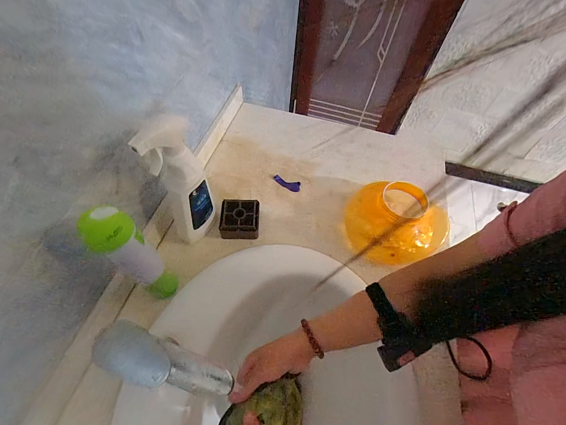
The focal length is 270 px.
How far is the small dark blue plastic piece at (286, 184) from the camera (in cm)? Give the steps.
Edges: (272, 178), (300, 187)
Physical size: about 7.0 cm
Apparent size = sqrt((300 - 272)^2 + (187 - 178)^2) = 29 px
Distance = focal length * physical size / apparent size = 270 * 7.0 / 29 = 65.2 cm
